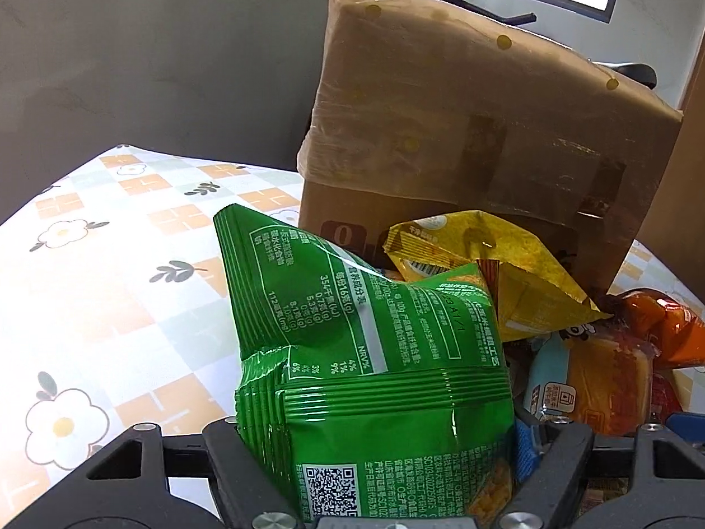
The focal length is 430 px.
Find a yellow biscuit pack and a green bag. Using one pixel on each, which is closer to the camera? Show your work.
Yellow biscuit pack: at (537, 297), depth ≈ 19.9 cm
Green bag: at (372, 398), depth ≈ 10.5 cm
Depths: 10.5 < 19.9
Closer: green bag
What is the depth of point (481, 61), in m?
0.231
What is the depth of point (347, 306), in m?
0.112
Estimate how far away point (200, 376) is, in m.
0.235
